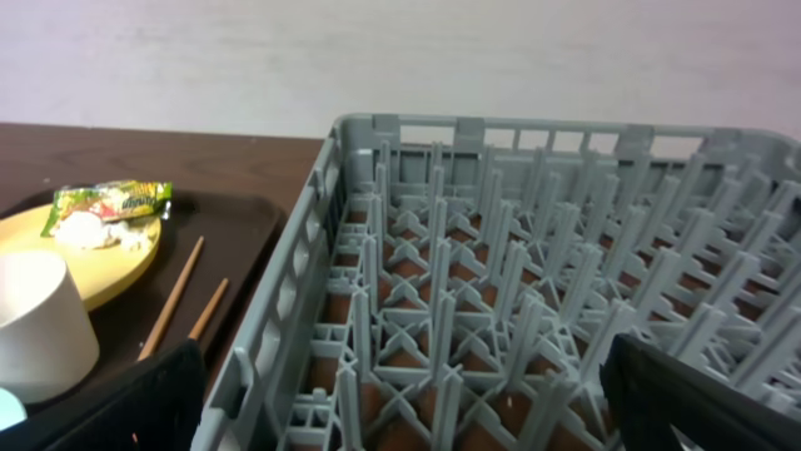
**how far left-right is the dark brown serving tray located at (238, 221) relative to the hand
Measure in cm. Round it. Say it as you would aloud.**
Left eighteen centimetres

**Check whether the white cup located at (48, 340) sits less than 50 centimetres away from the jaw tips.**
Yes

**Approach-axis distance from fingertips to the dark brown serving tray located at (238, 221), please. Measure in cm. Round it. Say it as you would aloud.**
Thirty-four centimetres

